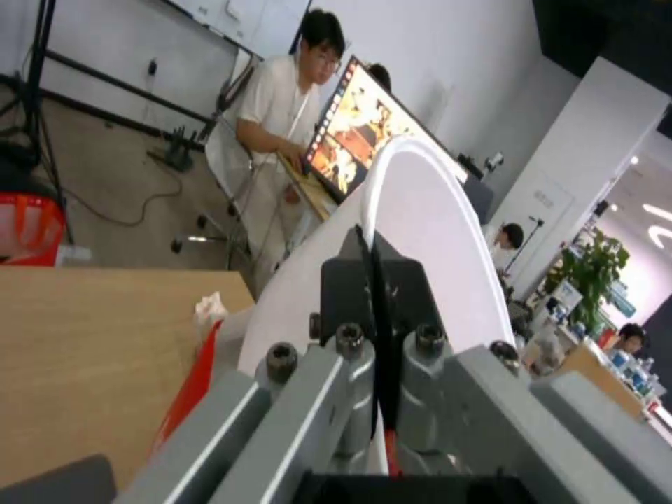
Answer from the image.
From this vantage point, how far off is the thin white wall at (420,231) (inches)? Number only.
9.3
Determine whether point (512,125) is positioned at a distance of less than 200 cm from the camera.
no
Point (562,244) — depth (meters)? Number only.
4.590
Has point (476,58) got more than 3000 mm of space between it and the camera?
yes
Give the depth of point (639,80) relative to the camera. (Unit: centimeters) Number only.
415.6
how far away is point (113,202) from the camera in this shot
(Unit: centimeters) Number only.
203.9
